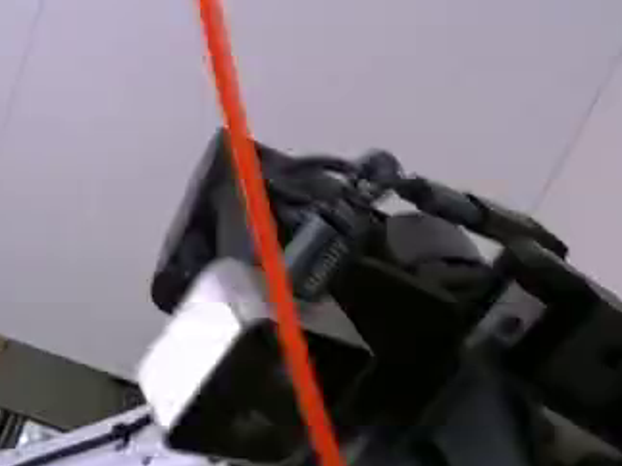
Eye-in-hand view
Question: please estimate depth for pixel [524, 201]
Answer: About 89.2 cm

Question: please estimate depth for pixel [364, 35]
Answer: About 81.6 cm

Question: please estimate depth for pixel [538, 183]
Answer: About 88.6 cm

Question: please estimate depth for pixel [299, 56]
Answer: About 81.7 cm

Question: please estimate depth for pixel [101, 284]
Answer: About 88.7 cm

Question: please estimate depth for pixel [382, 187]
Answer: About 17.4 cm

